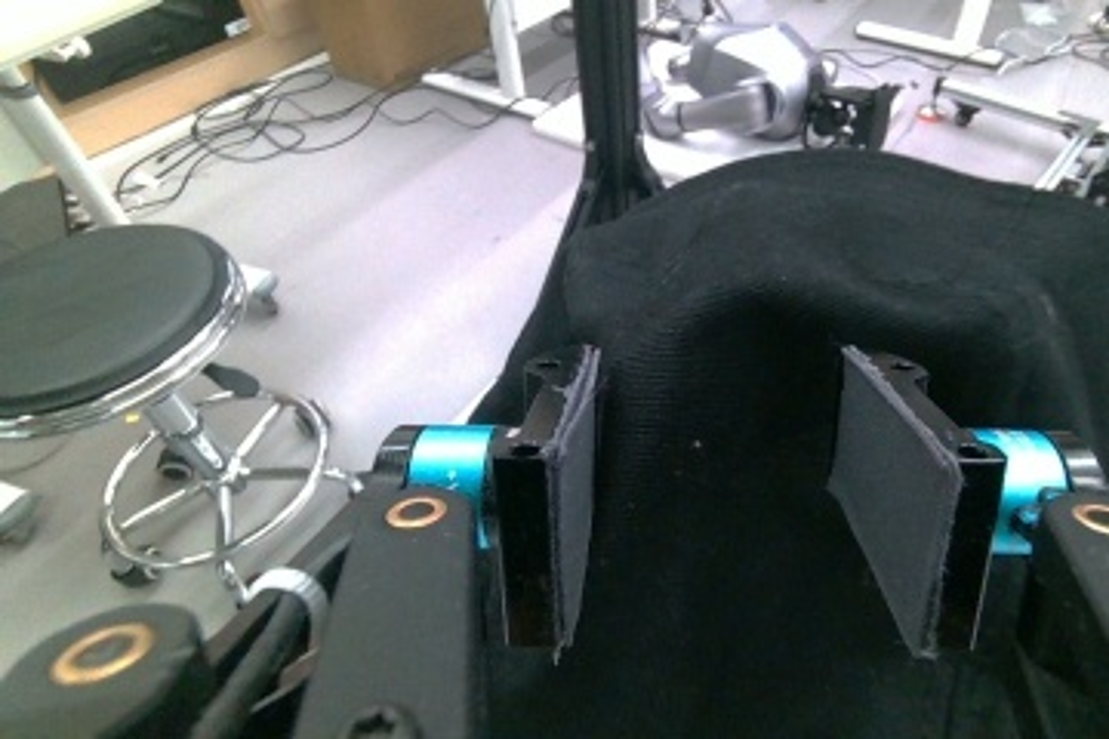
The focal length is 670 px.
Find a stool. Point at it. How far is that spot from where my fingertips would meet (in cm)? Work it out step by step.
Where the fingertips would meet: pixel (714, 406), depth ≈ 11.2 cm
Stool: pixel (121, 297), depth ≈ 73.8 cm
Forward = object depth - fingertip depth = 73.8 - 11.2 = 62.6 cm
Right of the fingertips ≈ -60.1 cm
Down from the fingertips ≈ -8.5 cm
Distance = √(forward² + right² + down²) = √(62.6² + (-60.1)² + (-8.5)²) = 87.2 cm
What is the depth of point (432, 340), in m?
1.35
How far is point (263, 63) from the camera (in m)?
2.10
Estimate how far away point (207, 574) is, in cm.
99.7
